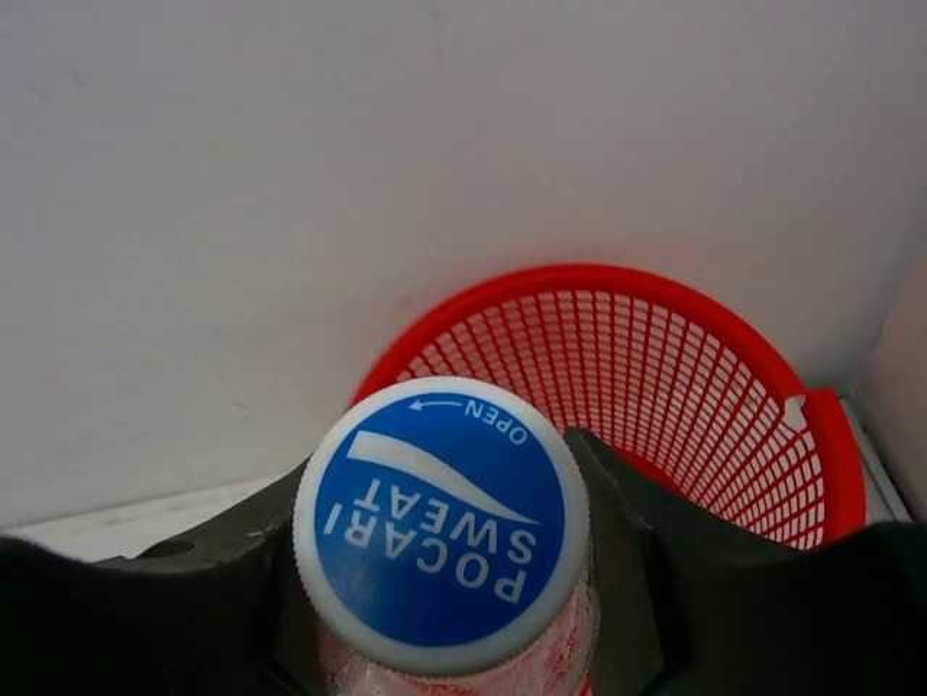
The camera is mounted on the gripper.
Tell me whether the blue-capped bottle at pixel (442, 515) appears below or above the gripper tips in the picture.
below
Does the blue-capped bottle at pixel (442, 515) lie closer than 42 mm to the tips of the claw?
no
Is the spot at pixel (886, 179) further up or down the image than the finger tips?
up
